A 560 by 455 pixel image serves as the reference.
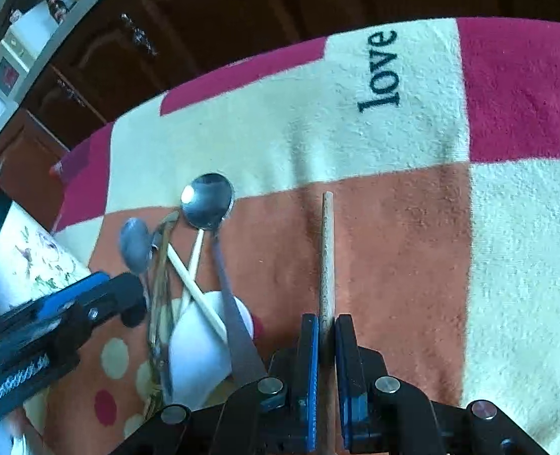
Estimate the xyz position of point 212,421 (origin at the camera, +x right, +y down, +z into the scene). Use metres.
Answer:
(-0.019, 0.050, 0.069)

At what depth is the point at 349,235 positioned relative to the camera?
158 millimetres

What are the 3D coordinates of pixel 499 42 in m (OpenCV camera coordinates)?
(0.120, -0.110, 0.121)

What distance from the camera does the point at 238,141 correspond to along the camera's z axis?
21.6cm

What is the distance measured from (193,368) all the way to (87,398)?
0.138 m

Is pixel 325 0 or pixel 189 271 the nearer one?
pixel 189 271

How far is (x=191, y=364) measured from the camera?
0.507 ft

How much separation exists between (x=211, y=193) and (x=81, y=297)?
0.115 meters

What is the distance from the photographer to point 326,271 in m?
0.143

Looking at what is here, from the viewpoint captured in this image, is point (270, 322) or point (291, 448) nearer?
point (291, 448)

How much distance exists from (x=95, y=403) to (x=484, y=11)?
2.441 feet

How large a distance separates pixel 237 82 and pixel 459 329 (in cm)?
21.4

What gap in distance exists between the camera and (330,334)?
116mm

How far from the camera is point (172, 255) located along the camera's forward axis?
209mm

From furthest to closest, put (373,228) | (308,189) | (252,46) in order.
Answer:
(252,46), (308,189), (373,228)

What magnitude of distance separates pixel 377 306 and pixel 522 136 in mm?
116

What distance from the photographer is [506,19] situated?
11.8 cm

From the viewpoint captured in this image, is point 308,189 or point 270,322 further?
point 308,189

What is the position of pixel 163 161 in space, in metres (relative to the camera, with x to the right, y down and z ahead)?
(-0.104, -0.058, 0.259)

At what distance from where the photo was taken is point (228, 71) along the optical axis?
0.222m

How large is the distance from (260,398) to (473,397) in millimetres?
87

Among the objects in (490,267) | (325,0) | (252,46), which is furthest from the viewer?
(252,46)

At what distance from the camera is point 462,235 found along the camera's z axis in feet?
0.418
